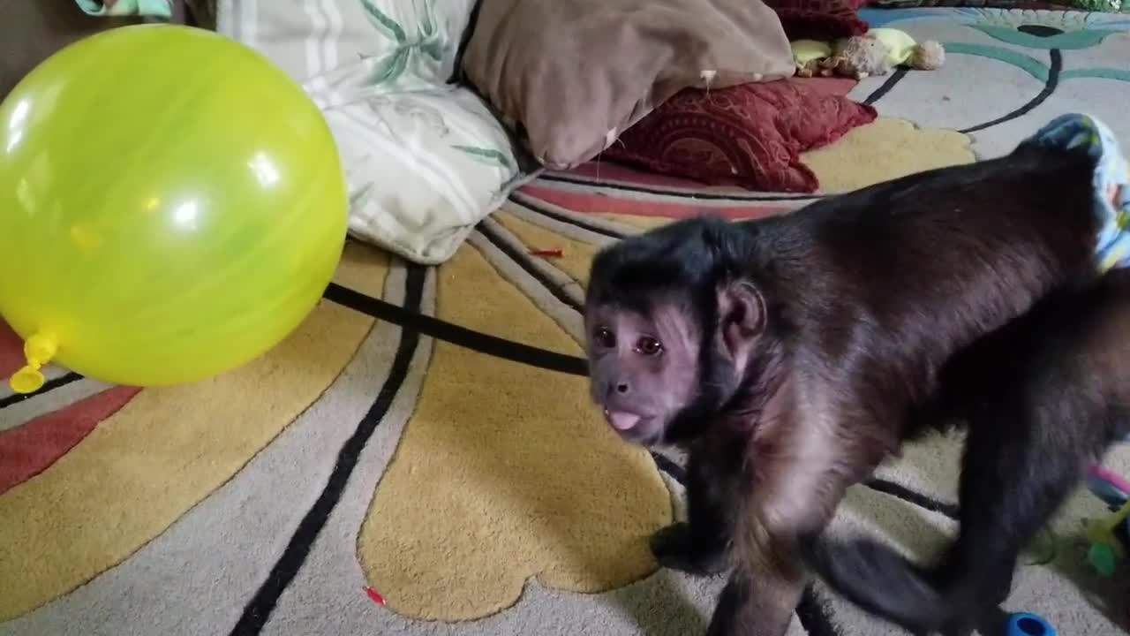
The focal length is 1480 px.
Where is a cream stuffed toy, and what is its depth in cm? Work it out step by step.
Position in the image: (866, 55)
Edge pixels: (794, 57), (945, 51)
Size in pixels = √((945 − 794)² + (57 − 51)²) = 151 px
True size ≈ 22.8 cm
Depth = focal length × true size ÷ size in pixels = 1480 × 22.8 ÷ 151 = 223.5 cm
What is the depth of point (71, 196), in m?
1.233
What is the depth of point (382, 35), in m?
1.702
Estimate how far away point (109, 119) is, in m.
1.250
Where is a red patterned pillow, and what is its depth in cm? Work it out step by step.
Position in the image: (742, 135)
Edge pixels: (602, 153), (874, 117)
Size in pixels = √((874 − 602)² + (153 − 117)²) = 274 px
True size ≈ 34.1 cm
Depth = focal length × true size ÷ size in pixels = 1480 × 34.1 ÷ 274 = 184.2 cm
